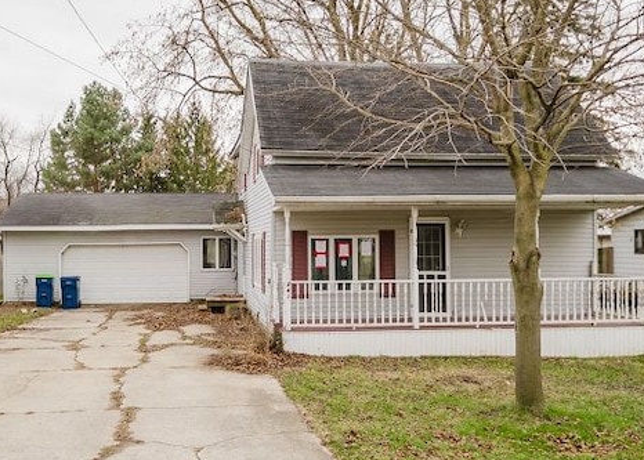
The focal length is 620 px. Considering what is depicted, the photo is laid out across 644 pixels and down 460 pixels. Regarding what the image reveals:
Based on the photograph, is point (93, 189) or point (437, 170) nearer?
point (437, 170)

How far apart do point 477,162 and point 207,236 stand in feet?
33.1

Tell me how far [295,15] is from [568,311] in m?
7.95

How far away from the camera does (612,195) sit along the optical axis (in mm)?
12020

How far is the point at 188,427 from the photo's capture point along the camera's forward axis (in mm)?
6778

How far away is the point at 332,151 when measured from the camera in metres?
13.4

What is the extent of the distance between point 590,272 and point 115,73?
17757 millimetres

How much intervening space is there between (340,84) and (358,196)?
557 cm

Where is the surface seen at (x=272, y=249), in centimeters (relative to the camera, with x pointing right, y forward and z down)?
(-98, 1232, 39)

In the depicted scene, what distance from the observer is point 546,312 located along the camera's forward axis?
1270cm

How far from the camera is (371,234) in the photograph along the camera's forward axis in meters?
13.2

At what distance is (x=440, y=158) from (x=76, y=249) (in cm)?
1274

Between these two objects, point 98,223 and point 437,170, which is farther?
point 98,223

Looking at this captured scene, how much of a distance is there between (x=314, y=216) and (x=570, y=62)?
6.97 metres

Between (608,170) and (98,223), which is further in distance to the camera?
(98,223)

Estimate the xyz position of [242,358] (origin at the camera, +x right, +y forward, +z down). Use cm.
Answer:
(-138, 1065, 222)

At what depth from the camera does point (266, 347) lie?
1112 centimetres

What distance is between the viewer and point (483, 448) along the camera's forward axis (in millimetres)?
6202

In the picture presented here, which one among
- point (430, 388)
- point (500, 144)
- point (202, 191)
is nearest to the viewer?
point (500, 144)

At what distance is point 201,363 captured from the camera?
1044cm

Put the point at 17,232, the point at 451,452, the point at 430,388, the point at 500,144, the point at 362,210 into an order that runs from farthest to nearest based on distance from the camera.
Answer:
the point at 17,232 > the point at 362,210 > the point at 430,388 > the point at 500,144 > the point at 451,452

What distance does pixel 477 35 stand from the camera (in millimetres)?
7745

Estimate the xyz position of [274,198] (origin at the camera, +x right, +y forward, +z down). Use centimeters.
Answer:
(-84, 1091, -56)
